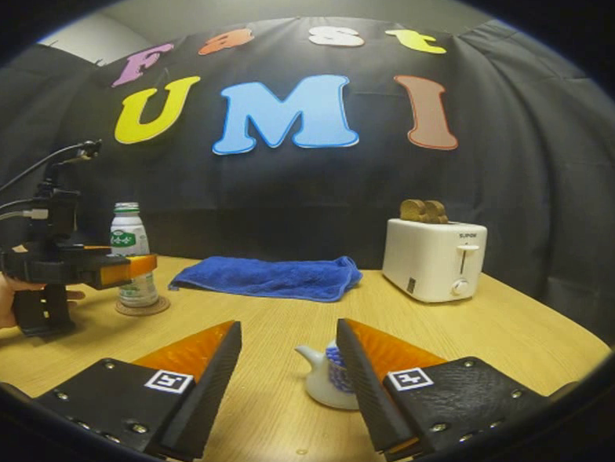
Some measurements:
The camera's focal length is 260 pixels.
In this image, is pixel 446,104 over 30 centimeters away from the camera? yes
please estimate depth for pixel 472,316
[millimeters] 305 millimeters
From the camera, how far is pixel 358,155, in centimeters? 56.6 centimeters
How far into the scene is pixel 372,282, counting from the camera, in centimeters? 50.8 centimeters
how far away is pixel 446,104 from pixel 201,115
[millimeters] 701 millimeters
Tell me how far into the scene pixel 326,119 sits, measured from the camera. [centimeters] 56.6 centimeters
